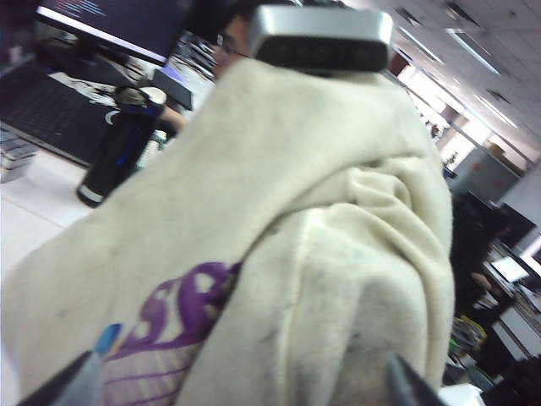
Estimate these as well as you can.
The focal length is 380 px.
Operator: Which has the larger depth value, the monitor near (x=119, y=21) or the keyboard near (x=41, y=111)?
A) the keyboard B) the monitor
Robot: B)
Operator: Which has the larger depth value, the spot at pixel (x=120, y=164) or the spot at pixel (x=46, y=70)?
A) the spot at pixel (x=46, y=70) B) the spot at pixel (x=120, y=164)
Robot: A)
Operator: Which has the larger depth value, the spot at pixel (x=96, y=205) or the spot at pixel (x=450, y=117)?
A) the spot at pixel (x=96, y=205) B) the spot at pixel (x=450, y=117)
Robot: B)
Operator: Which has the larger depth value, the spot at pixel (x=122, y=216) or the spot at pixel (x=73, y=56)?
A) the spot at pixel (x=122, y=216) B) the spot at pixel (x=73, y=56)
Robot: B)
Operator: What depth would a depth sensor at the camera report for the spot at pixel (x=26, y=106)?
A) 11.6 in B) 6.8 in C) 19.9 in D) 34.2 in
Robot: D)
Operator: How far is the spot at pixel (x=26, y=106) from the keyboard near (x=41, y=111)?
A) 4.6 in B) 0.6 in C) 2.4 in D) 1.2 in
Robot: D)
